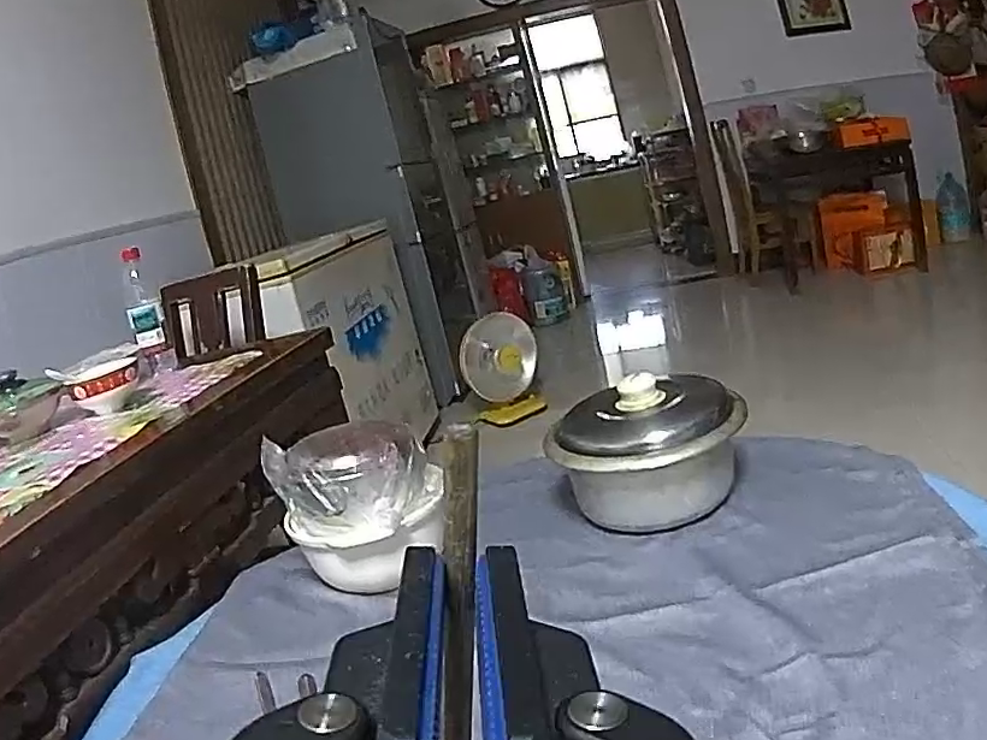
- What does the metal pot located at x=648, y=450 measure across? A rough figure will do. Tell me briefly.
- Side to side, the width of the metal pot located at x=648, y=450 is about 20cm.
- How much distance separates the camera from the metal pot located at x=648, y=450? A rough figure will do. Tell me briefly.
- The metal pot located at x=648, y=450 is at a depth of 69cm.
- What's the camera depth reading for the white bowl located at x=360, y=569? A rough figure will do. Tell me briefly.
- Along the camera's viewing axis, the white bowl located at x=360, y=569 is 73cm out.
